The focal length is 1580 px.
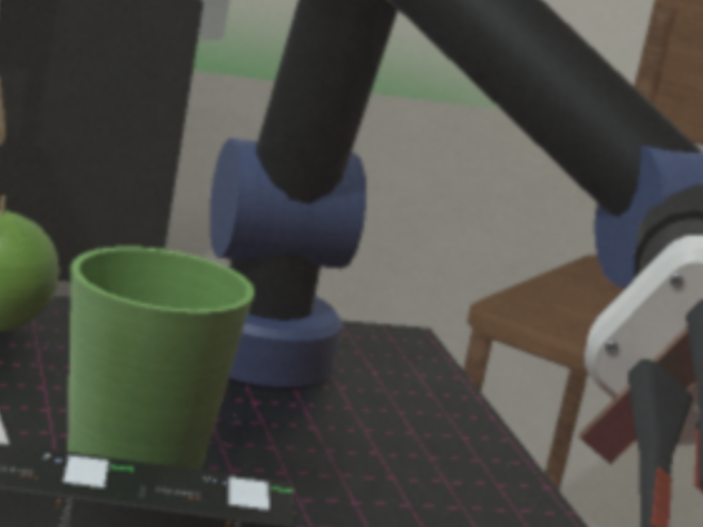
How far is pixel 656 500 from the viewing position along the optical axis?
0.463m

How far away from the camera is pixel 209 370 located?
0.658 metres

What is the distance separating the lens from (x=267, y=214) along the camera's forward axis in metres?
0.826

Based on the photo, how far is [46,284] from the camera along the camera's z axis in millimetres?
840

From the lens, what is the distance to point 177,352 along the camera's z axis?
2.115 feet

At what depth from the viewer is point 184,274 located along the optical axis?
0.707m

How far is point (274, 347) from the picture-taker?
0.842 m
